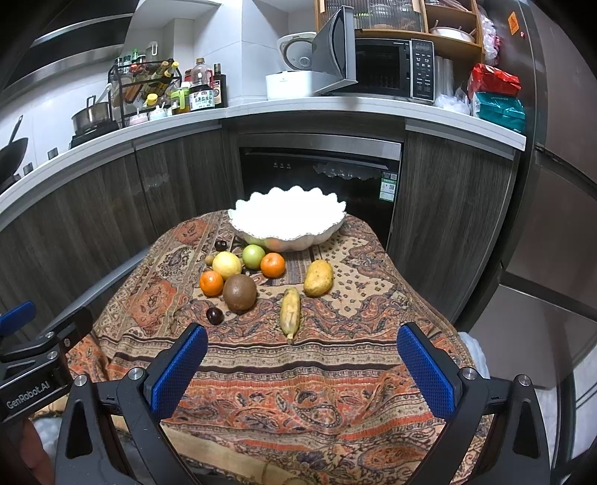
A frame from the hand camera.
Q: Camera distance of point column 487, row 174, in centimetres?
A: 42.6
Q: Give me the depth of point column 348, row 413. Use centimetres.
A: 22.4
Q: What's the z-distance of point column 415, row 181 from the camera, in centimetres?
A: 55.6
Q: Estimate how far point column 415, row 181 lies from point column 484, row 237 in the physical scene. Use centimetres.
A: 26.9
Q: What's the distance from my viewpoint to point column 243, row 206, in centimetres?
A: 59.4
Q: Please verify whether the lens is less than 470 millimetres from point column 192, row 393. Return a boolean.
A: True
